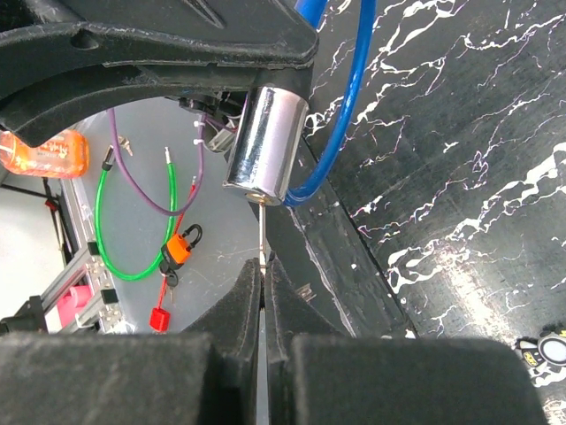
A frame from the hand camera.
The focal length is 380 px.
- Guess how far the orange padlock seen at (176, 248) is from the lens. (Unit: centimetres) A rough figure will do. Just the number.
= 61
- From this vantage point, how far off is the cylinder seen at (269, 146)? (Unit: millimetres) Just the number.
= 139
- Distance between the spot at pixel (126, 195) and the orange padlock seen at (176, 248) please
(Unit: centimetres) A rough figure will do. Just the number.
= 20
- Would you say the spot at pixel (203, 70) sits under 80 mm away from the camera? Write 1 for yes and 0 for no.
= 0
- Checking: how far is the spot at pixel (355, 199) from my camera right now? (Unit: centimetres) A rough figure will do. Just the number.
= 46
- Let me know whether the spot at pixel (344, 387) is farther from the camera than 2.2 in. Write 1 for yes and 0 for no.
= 0
